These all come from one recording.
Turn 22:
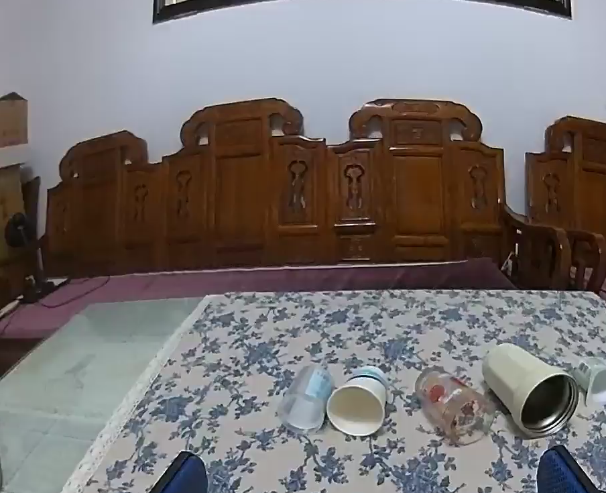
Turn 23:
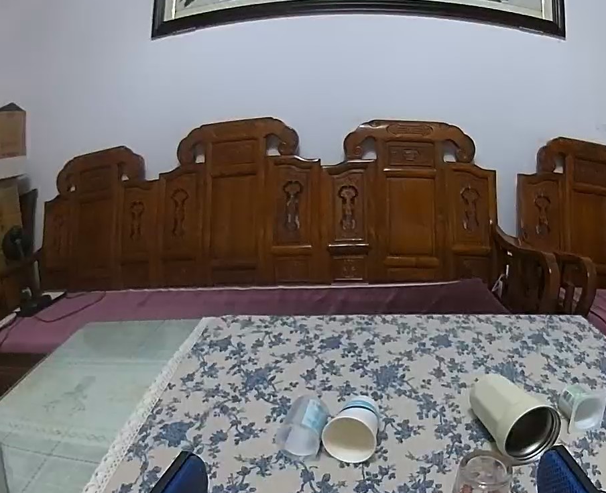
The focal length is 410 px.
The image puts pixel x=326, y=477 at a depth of 1.5 ft.
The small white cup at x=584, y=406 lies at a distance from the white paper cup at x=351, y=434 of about 1.2 ft.
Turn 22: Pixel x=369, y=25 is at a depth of 5.0 ft.
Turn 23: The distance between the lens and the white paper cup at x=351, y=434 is 1.6 ft.
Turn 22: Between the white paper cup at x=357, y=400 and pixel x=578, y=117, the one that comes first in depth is the white paper cup at x=357, y=400.
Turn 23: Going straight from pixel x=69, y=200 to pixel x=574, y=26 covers 8.1 ft.
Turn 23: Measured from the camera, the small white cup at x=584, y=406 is 1.5 ft away.
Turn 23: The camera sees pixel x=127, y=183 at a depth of 5.8 ft.
